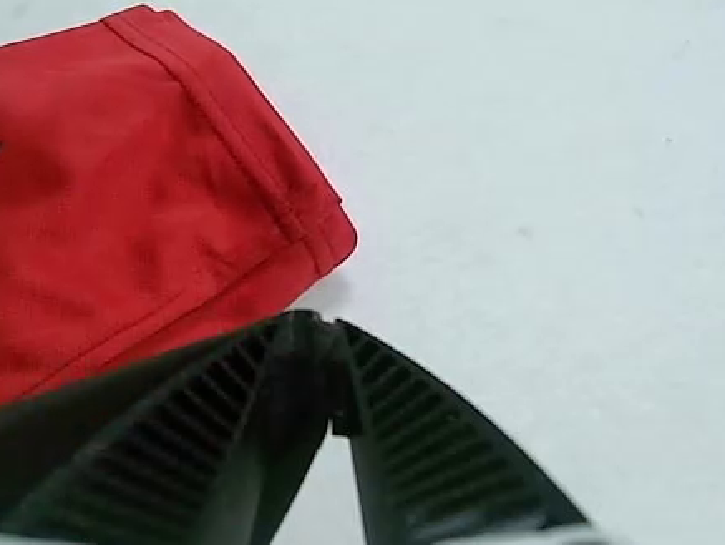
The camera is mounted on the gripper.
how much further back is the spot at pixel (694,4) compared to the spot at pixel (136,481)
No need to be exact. Approximately 25 centimetres.
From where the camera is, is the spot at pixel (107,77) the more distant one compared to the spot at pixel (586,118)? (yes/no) No.
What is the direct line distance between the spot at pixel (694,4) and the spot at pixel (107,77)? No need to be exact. Approximately 26 centimetres.
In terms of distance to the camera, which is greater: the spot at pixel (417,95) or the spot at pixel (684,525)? The spot at pixel (417,95).
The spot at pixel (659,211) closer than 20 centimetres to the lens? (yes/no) No.
